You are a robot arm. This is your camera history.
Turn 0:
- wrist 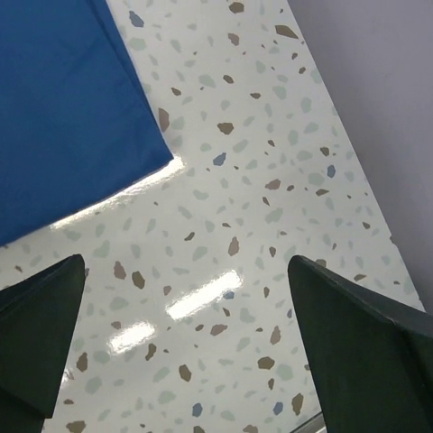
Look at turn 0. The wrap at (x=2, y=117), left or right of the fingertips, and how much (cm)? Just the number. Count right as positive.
-19.2

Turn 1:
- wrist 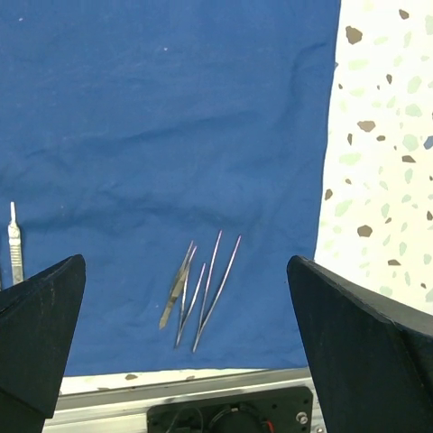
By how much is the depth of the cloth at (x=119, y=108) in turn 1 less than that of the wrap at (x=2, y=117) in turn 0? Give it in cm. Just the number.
5.0

